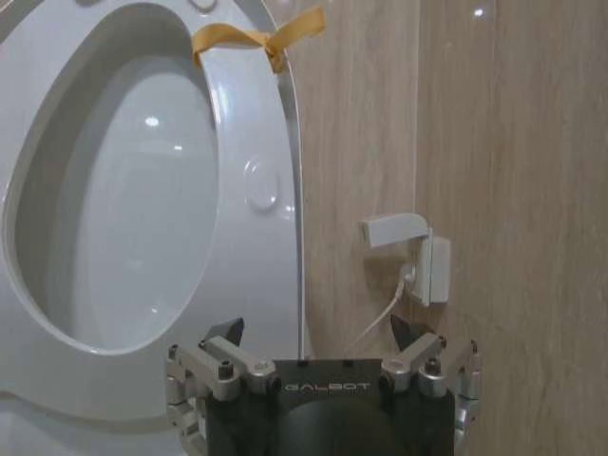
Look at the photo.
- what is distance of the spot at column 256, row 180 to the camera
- roughly 308 mm
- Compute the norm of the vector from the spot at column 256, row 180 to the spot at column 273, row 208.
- roughly 28 mm
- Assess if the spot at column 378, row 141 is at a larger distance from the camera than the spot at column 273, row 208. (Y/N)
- Y
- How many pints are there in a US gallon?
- There are eight pints in a US gallon.
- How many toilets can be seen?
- Just one.
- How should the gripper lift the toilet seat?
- Grip the yellow ribbon tied around it and pull it up gently and slowly.
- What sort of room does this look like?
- A bathroom.
